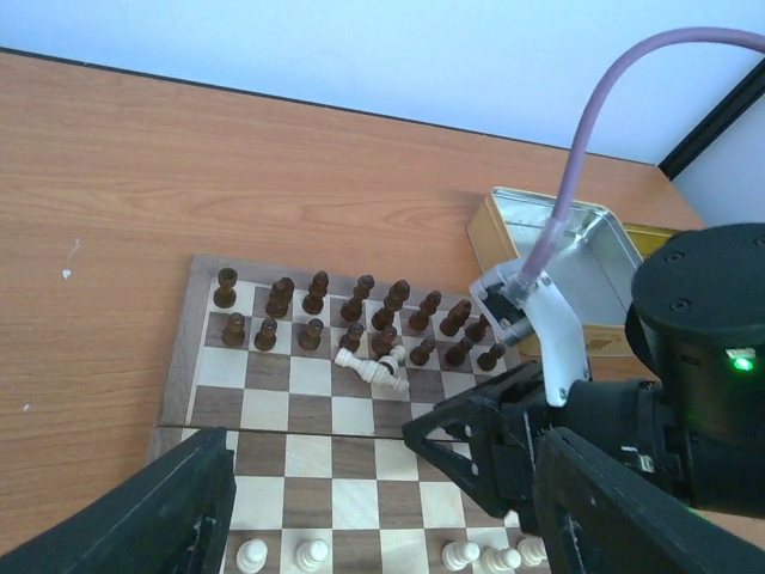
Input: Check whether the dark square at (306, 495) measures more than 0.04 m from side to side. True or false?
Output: False.
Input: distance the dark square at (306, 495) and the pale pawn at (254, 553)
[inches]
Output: 1.8 in.
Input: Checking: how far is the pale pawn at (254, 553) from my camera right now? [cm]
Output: 25.3 cm.
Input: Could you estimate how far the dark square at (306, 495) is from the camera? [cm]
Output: 29.0 cm.
